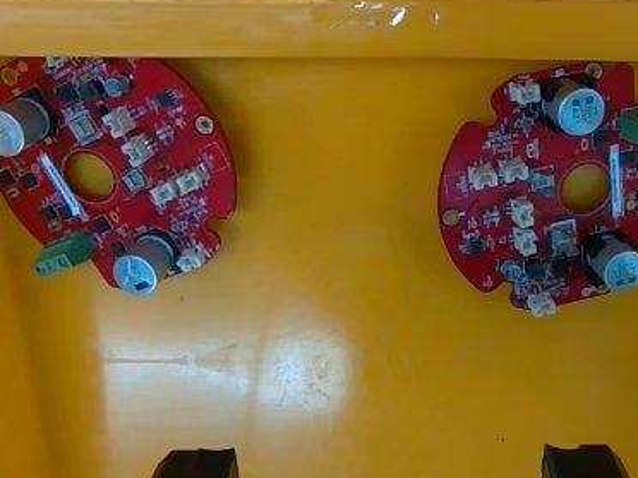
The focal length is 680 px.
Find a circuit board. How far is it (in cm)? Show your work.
Pixel: (484, 185)
Edge pixels: (468, 279), (635, 102)
Size in pixels = √((635 - 468)² + (279 - 102)²) = 243 px
Actual size ≈ 8.6 cm
Distance = focal length · actual size / size in pixels = 680 · 8.6 / 243 = 24.1 cm
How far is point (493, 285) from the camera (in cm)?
24.6
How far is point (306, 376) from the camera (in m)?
0.274
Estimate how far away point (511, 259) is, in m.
0.243
